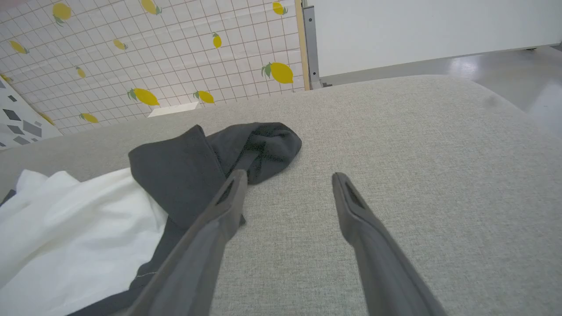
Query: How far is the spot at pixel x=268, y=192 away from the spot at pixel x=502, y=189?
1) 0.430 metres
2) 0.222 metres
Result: 2
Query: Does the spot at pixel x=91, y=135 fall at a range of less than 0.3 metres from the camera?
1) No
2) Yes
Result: 1
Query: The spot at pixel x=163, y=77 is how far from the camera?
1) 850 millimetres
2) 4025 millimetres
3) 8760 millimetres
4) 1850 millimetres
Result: 1
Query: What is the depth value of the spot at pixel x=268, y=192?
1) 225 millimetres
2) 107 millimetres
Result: 1
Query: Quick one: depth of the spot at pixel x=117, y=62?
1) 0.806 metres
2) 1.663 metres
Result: 1
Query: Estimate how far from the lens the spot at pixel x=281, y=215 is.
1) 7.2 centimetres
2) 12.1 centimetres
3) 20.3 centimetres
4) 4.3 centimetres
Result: 3
